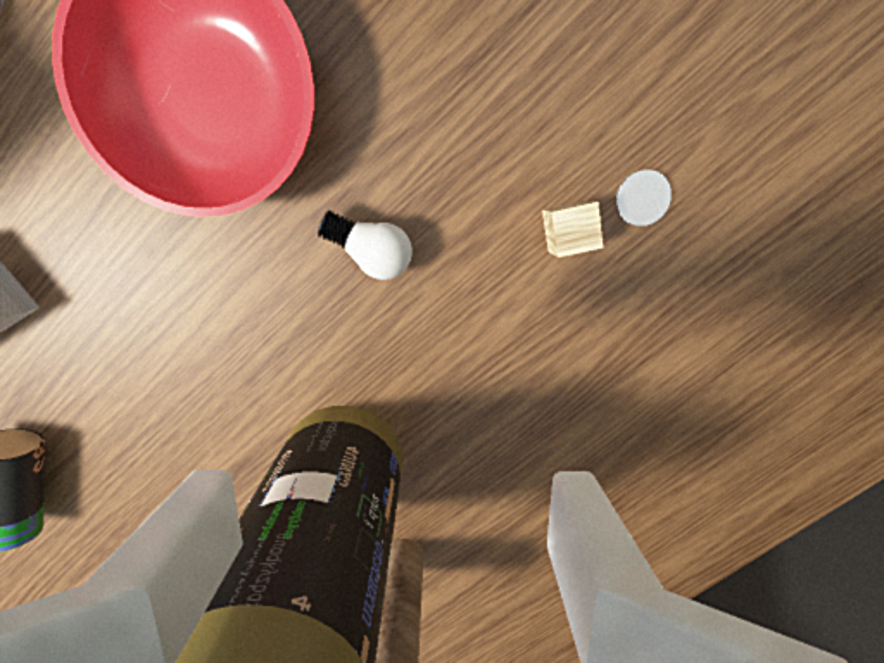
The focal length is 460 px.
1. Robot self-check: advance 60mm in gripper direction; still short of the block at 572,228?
Yes.
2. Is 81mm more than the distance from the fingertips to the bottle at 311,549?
Yes.
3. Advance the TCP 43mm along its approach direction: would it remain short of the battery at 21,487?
Yes.
